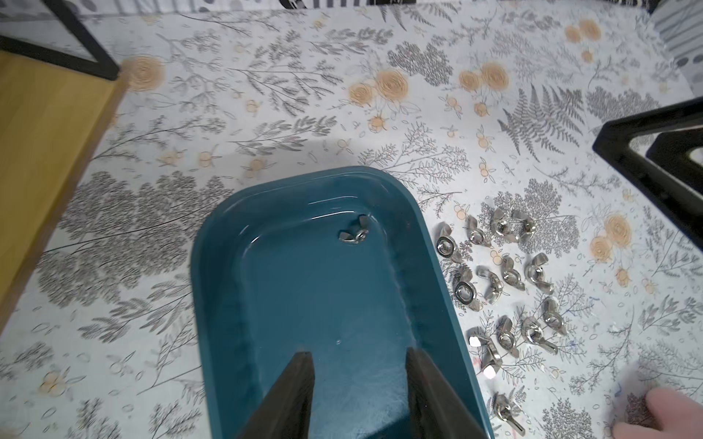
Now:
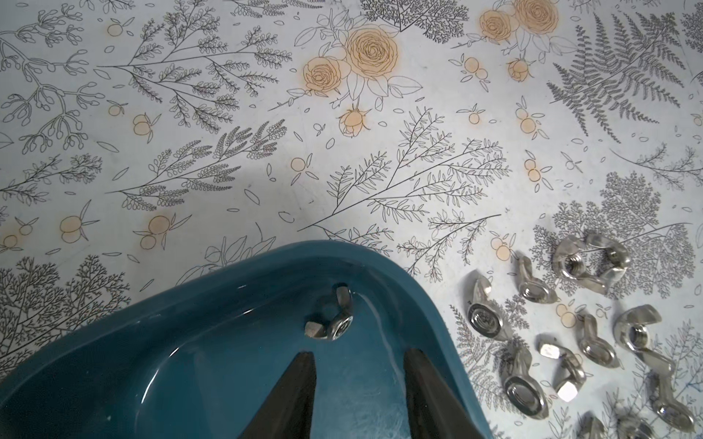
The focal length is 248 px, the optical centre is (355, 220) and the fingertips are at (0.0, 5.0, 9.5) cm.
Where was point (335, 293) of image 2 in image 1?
[359, 219]
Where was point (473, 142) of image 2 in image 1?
[448, 147]
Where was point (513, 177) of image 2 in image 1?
[471, 172]
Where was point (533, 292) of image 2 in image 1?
[476, 238]
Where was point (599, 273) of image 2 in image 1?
[518, 236]
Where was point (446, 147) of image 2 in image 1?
[432, 148]
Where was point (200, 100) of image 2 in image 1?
[286, 97]
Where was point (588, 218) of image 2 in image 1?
[515, 203]
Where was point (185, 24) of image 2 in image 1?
[281, 52]
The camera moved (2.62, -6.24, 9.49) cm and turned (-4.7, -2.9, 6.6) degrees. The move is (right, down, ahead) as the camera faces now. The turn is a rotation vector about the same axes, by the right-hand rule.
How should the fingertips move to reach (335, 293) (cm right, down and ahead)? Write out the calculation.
In image 1: (359, 219)
Lens distortion: small
Corrected for the turn = (359, 219) rotated by (4.7, 2.9, -6.6) degrees = (370, 197)
Parallax in y = 197 − 293 = -96 px
Pixels from centre = 197 − 220 = -23 px
Depth = (focal length × move down − pixels from centre × move ahead) / parallax = (248 × (-6.24) − (-23) × 9.49) / (-96) = (-1547.52 − (-218.27)) / (-96) = -1329.25 / (-96) = 13.8 cm
Right of the camera ≈ -1.1 cm
Down from the camera ≈ 3.8 cm
Offset = (right, down, depth) − fingertips = (-1.1, 3.8, 13.8) − (0.0, 5.0, 9.5) = (-1.1, -1.2, 4.3) cm
Between the fingers? no
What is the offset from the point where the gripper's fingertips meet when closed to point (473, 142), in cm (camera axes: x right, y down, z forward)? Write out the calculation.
In image 1: (448, 147)
Lens distortion: small
Corrected for the turn = (448, 147) rotated by (4.7, 2.9, -6.6) degrees = (455, 111)
Parallax in y = 111 − 142 = -31 px
Pixels from centre = 111 − 220 = -109 px
Depth = (focal length × move down − pixels from centre × move ahead) / parallax = (248 × (-6.24) − (-109) × 9.49) / (-31) = (-1547.52 − (-1034.41)) / (-31) = -513.11 / (-31) = 16.6 cm
Right of the camera ≈ 7.9 cm
Down from the camera ≈ -4.9 cm
Offset = (right, down, depth) − fingertips = (7.9, -4.9, 16.6) − (0.0, 5.0, 9.5) = (7.9, -9.9, 7.1) cm
Between the fingers? no
